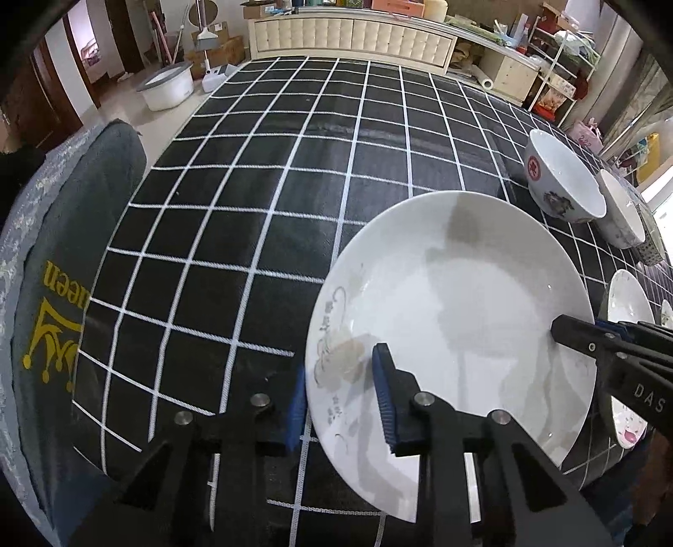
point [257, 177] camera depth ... 187 mm
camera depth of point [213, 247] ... 162 mm
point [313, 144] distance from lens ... 205 mm
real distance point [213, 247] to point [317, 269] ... 76 mm
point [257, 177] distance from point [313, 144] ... 61 mm
